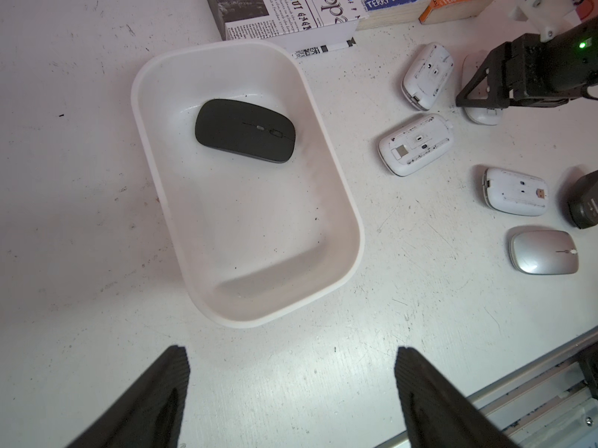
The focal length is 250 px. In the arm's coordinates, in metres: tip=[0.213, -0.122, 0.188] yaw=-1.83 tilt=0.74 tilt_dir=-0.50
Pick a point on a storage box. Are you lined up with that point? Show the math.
Storage box: at (351, 218)
Spot straight below the gripper: (270, 322)
Gap right in the image ~ 0.080 m
Gap up in the image ~ 0.088 m
Image right, in the arm's axes = (cos(yaw), sin(yaw)) = (cos(-1.83), sin(-1.83)) = (-0.256, -0.967)
Image up, in the arm's axes = (-sin(yaw), cos(yaw)) = (0.967, -0.256)
Move = gap right * image right + gap up * image up = 0.080 * (-0.256, -0.967) + 0.088 * (0.967, -0.256) = (0.065, -0.100) m
Goal = tip + move = (0.213, -0.122) + (0.065, -0.100) = (0.278, -0.222) m
Distance to move = sqrt(0.065**2 + (-0.100)**2) = 0.119 m
Lined up (within 0.02 m)? 0.119 >= 0.02, so no
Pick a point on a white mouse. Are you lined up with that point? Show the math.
White mouse: at (481, 115)
Spot straight below the gripper: (270, 322)
Gap right in the image ~ 0.312 m
Gap up in the image ~ 0.256 m
Image right, in the arm's axes = (cos(yaw), sin(yaw)) = (cos(-1.83), sin(-1.83)) = (-0.256, -0.967)
Image up, in the arm's axes = (-sin(yaw), cos(yaw)) = (0.967, -0.256)
Move = gap right * image right + gap up * image up = 0.312 * (-0.256, -0.967) + 0.256 * (0.967, -0.256) = (0.168, -0.367) m
Goal = tip + move = (0.213, -0.122) + (0.168, -0.367) = (0.381, -0.489) m
Distance to move = sqrt(0.168**2 + (-0.367)**2) = 0.404 m
Lined up (within 0.02 m)? 0.404 >= 0.02, so no
